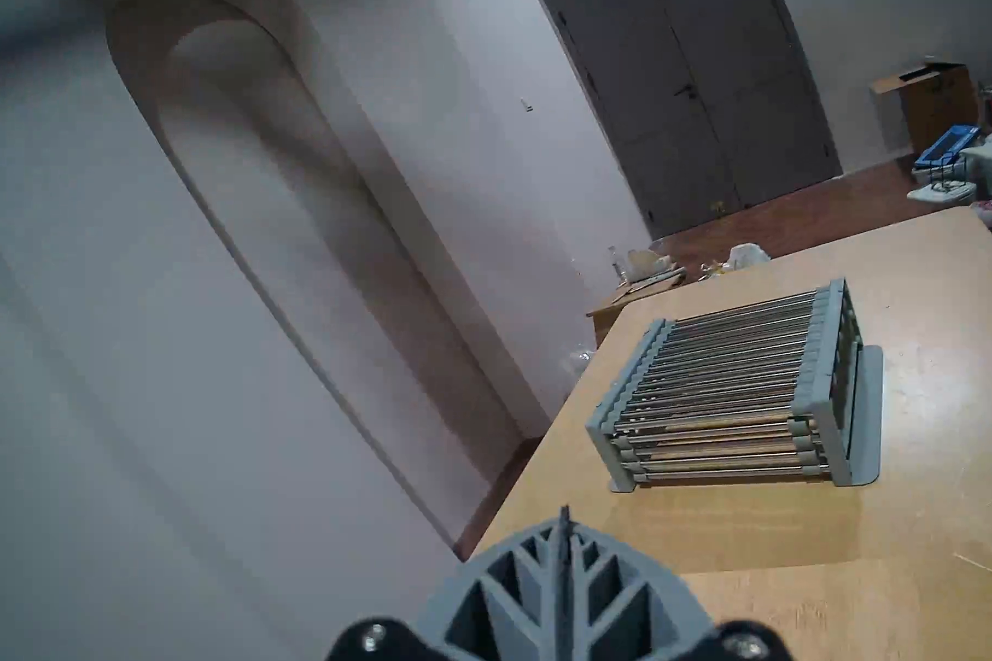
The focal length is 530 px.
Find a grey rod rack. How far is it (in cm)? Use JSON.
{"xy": [732, 404], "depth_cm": 45.0}
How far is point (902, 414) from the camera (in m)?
0.454
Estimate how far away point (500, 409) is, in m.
2.403
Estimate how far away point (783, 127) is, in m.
3.660
